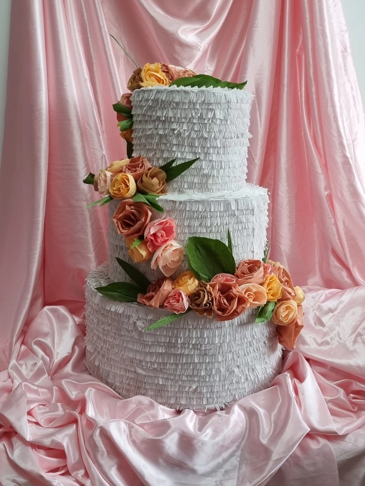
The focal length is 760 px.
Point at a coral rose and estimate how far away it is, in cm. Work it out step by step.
Pixel: (291, 331)
Edges: (282, 345), (302, 308)
Size in the image = √((302 - 282)² + (345 - 308)²) = 42 px
True size ≈ 8.8 cm
Distance from the camera = focal length × true size / size in the image = 760 × 8.8 / 42 = 159.2 cm
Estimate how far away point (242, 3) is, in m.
1.870
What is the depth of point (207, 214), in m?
1.492
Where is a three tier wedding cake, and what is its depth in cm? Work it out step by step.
Pixel: (186, 251)
Edges: (178, 68), (194, 408)
Size in the image = √((194 - 178)² + (408 - 68)²) = 340 px
True size ≈ 68.2 cm
Distance from the camera = focal length × true size / size in the image = 760 × 68.2 / 340 = 152.4 cm
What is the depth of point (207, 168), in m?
1.514
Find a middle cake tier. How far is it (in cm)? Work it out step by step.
Pixel: (203, 225)
Edges: (109, 248), (267, 210)
Size in the image = √((267 - 109)² + (248 - 210)²) = 163 px
True size ≈ 32.5 cm
Distance from the camera = focal length × true size / size in the image = 760 × 32.5 / 163 = 151.5 cm
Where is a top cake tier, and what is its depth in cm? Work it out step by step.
Pixel: (194, 133)
Edges: (131, 99), (246, 161)
Size in the image = √((246 - 131)² + (161 - 99)²) = 131 px
True size ≈ 26.0 cm
Distance from the camera = focal length × true size / size in the image = 760 × 26.0 / 131 = 150.8 cm
